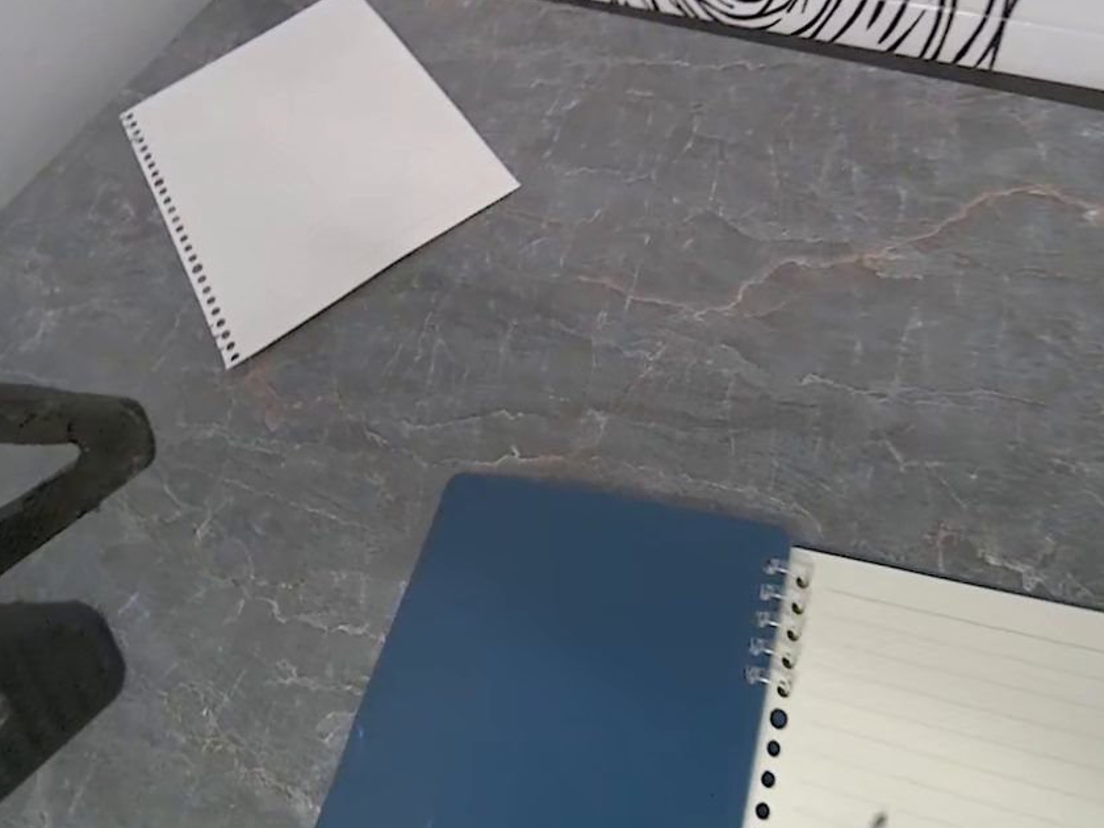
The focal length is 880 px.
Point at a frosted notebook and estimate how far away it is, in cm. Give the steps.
Pixel: (317, 162)
Edge pixels: (175, 242), (433, 79)
Apparent size = sqrt((433 - 175)^2 + (242 - 79)^2) = 305 px
True size: about 17.6 cm
Distance = focal length * true size / apparent size = 880 * 17.6 / 305 = 50.8 cm
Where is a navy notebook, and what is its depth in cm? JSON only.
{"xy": [667, 698], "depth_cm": 31.8}
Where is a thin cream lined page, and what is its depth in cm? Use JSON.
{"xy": [1036, 736], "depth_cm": 28.6}
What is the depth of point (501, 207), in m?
0.468
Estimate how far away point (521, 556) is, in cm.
36.0
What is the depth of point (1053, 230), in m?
0.386
